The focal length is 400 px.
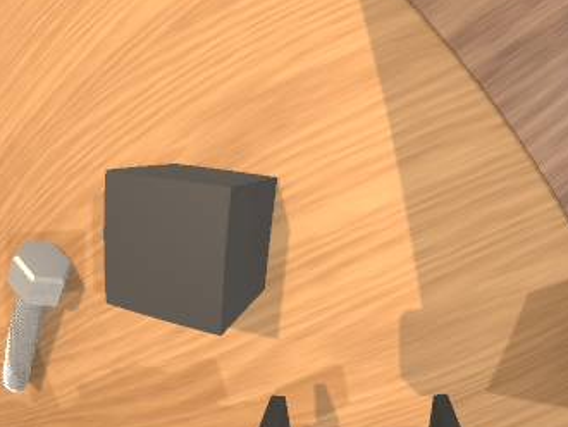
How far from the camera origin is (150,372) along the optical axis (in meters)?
0.155

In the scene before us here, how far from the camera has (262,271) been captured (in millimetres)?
127

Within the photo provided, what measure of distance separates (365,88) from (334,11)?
28 mm

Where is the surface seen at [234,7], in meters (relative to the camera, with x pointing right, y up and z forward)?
(-0.019, 0.070, 0.123)

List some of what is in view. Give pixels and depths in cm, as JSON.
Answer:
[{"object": "bolt", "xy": [35, 286], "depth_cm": 13.6}, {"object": "cube", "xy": [186, 241], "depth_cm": 9.6}]

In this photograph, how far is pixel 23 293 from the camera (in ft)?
0.448

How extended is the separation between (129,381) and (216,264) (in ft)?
0.344

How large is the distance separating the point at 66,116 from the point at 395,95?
0.427 ft

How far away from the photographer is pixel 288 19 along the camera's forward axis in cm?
11.9

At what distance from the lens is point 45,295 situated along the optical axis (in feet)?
0.463

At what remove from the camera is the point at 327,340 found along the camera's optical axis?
0.428ft

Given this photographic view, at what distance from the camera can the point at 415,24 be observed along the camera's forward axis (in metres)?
0.109

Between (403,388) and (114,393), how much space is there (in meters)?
0.133

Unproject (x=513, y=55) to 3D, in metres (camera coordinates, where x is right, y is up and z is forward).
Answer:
(0.068, 0.051, 0.100)

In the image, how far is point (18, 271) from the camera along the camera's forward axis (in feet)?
0.444
